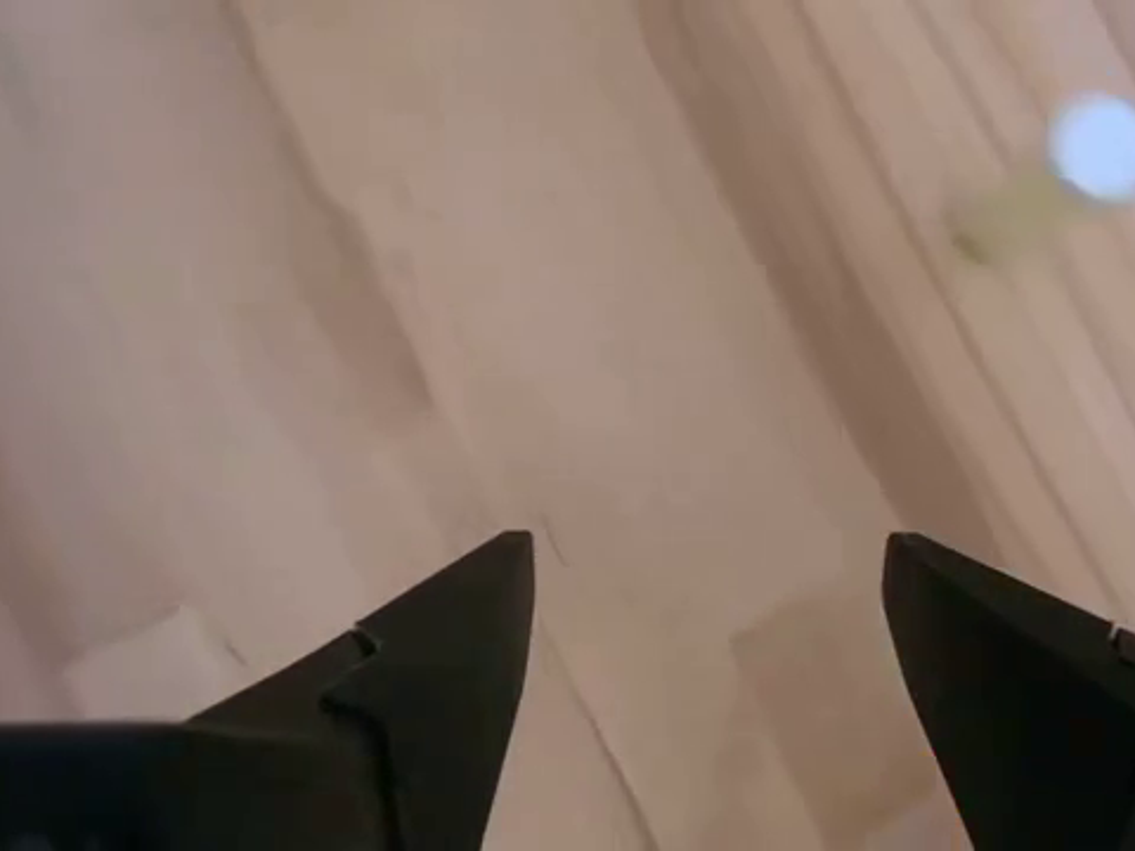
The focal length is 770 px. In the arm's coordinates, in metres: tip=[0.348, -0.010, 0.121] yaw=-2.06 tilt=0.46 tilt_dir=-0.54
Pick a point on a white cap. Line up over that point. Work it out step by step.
White cap: pixel (1107, 157)
Going straight down, the gripper lands at: (673, 530)
Gap right in the image ≈ 0.106 m
Gap up in the image ≈ 0.096 m
Image right, in the arm's axes = (cos(yaw), sin(yaw)) = (cos(-2.06), sin(-2.06)) = (-0.470, -0.883)
Image up, in the arm's axes = (-sin(yaw), cos(yaw)) = (0.883, -0.470)
Move = gap right × image right + gap up × image up = 0.106 × (-0.470, -0.883) + 0.096 × (0.883, -0.470) = (0.035, -0.139) m
New position = tip + move = (0.348, -0.010) + (0.035, -0.139) = (0.383, -0.149) m
Length of the move = √(0.035² + (-0.139)²) = 0.143 m
Lined up before moving (within 0.02 m)? 0.143 ≥ 0.02, so no
